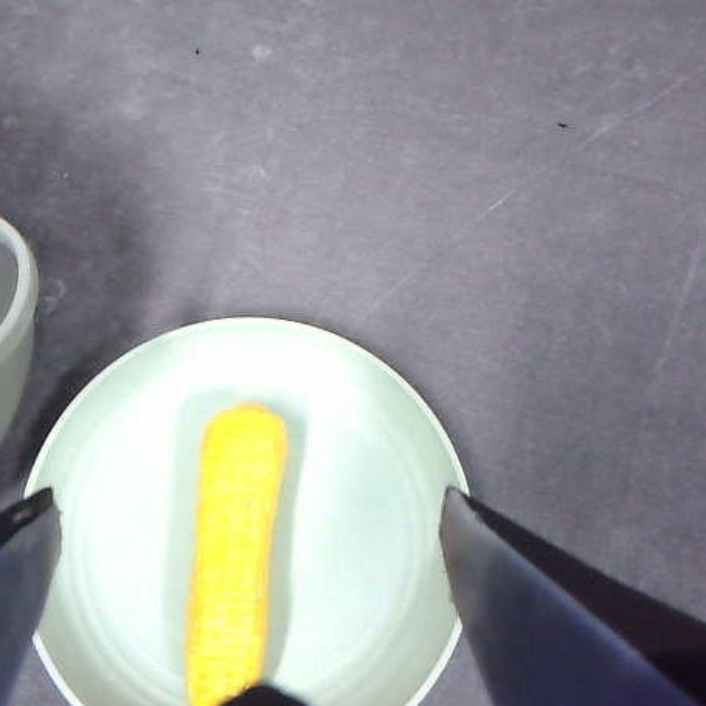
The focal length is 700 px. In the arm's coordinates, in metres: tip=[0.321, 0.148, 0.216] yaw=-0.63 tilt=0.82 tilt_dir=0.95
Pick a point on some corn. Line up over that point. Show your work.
Corn: at (236, 550)
Spot straight below the gripper: (249, 612)
Error right in the picture ≈ -0.005 m
Error up in the picture ≈ 0.024 m
Picture right, in the arm's axes = (cos(yaw), sin(yaw)) = (cos(-0.63), sin(-0.63)) = (0.808, -0.589)
Picture up, in the arm's axes = (-sin(yaw), cos(yaw)) = (0.589, 0.808)
Move = error right × picture right + error up × picture up = -0.005 × (0.808, -0.589) + 0.024 × (0.589, 0.808) = (0.010, 0.022) m
Target = tip + move = (0.321, 0.148) + (0.010, 0.022) = (0.331, 0.170) m
Length of the move = √(0.010² + 0.022²) = 0.024 m
Lined up already (within 0.02 m)? 0.024 ≥ 0.02, so no
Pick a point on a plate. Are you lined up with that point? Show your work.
Plate: at (379, 450)
Spot straight below the gripper: (249, 612)
Error right in the picture ≈ 0.062 m
Error up in the picture ≈ 0.079 m
Picture right, in the arm's axes = (cos(yaw), sin(yaw)) = (cos(-0.63), sin(-0.63)) = (0.808, -0.589)
Picture up, in the arm's axes = (-sin(yaw), cos(yaw)) = (0.589, 0.808)
Move = error right × picture right + error up × picture up = 0.062 × (0.808, -0.589) + 0.079 × (0.589, 0.808) = (0.097, 0.027) m
Target = tip + move = (0.321, 0.148) + (0.097, 0.027) = (0.418, 0.175) m
Length of the move = √(0.097² + 0.027²) = 0.101 m
Lined up (within 0.02 m)? 0.101 ≥ 0.02, so no
